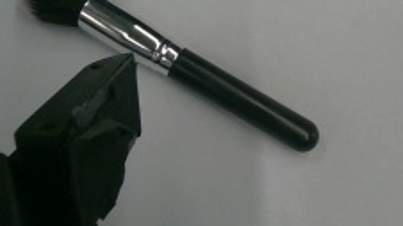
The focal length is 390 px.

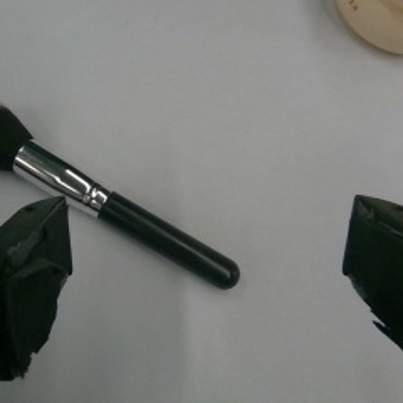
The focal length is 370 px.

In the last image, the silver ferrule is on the left.
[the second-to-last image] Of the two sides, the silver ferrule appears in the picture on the left.
